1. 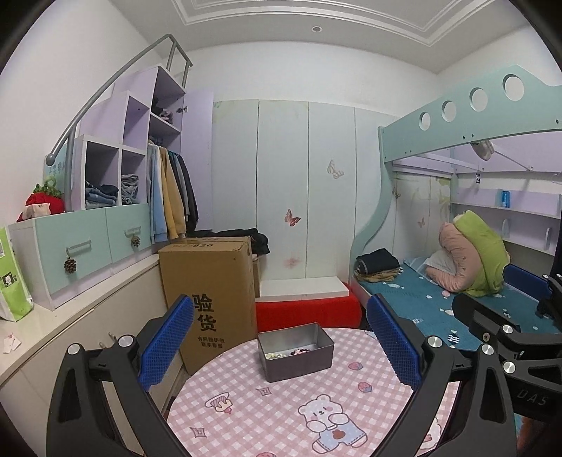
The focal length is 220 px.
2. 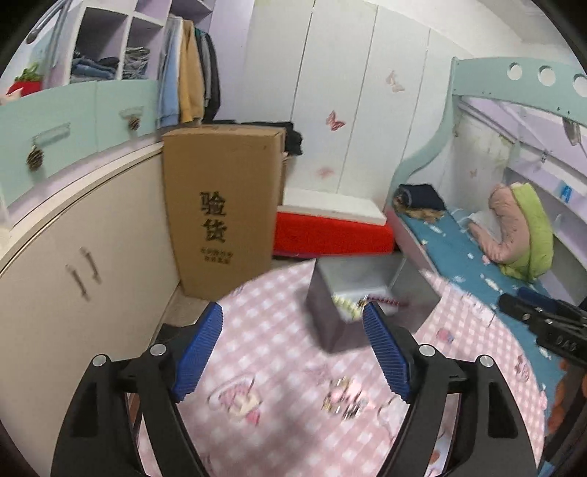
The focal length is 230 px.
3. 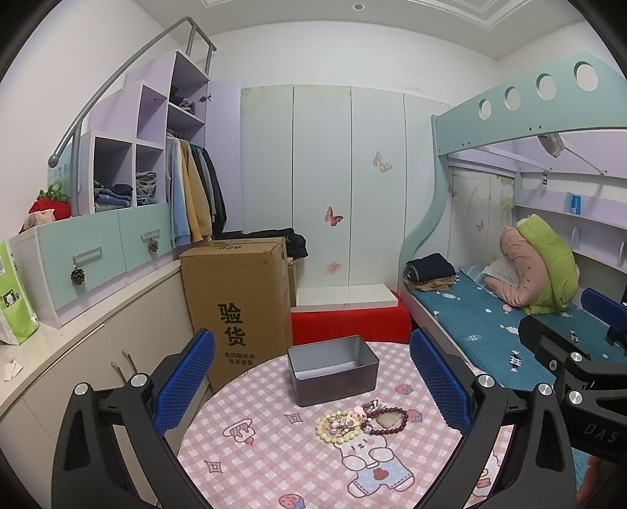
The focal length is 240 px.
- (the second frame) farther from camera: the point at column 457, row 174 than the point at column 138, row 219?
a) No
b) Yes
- b) Yes
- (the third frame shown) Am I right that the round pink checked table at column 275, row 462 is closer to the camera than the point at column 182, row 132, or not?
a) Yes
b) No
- a) Yes
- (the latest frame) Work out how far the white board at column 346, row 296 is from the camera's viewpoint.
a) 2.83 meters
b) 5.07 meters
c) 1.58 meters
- c) 1.58 meters
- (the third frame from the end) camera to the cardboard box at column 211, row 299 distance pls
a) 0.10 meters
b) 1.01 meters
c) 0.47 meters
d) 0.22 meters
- b) 1.01 meters
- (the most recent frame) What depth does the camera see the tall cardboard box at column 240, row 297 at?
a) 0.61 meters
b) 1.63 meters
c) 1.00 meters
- c) 1.00 meters
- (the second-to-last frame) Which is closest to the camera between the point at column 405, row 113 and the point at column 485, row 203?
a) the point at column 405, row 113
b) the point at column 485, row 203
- a) the point at column 405, row 113
